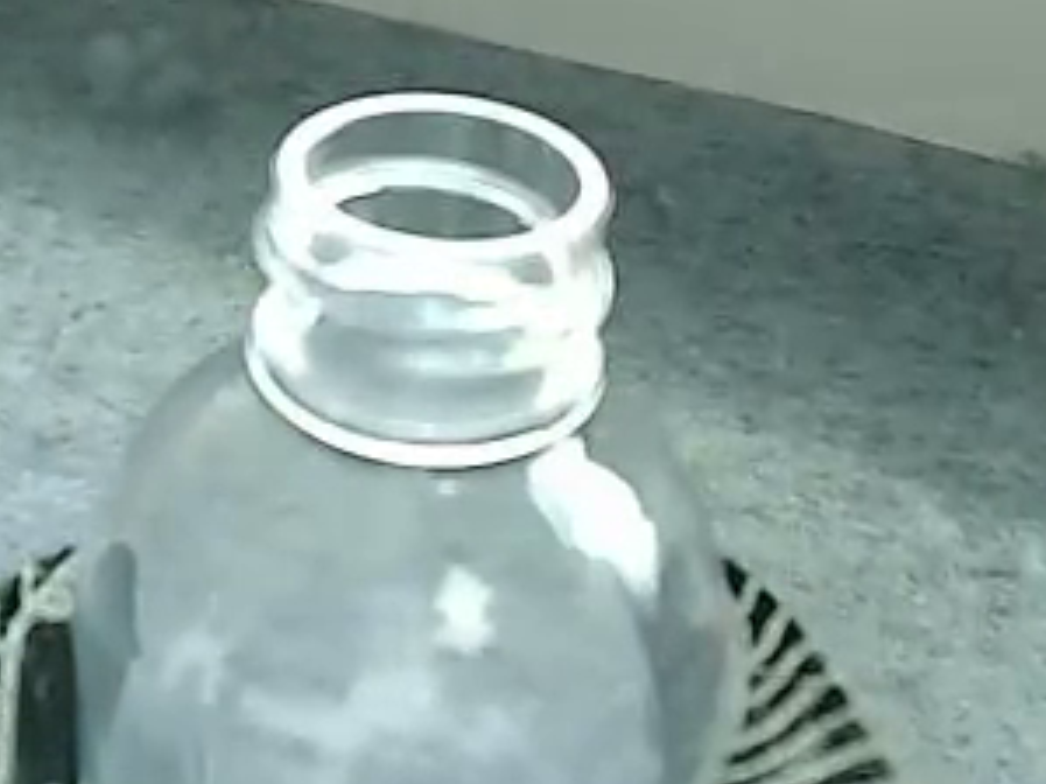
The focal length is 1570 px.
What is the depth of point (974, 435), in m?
0.343
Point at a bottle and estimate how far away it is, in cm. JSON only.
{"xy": [407, 621], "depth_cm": 9.4}
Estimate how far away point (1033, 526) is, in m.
0.320
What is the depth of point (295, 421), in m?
0.097
